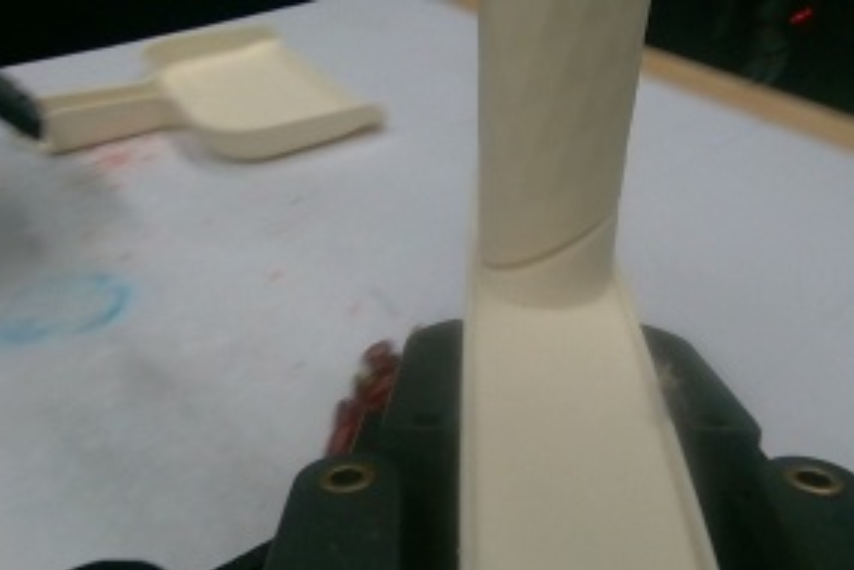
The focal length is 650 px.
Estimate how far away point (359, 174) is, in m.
0.351
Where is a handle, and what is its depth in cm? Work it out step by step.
Pixel: (91, 117)
Opposite edges: (105, 91), (113, 138)
Size in the image = sqrt((113 - 105)^2 + (138 - 91)^2) = 48 px
Physical size ≈ 2.6 cm
Distance from the camera = focal length * physical size / size in the image = 650 * 2.6 / 48 = 35.2 cm
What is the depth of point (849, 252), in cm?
31.0
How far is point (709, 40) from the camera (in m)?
1.687
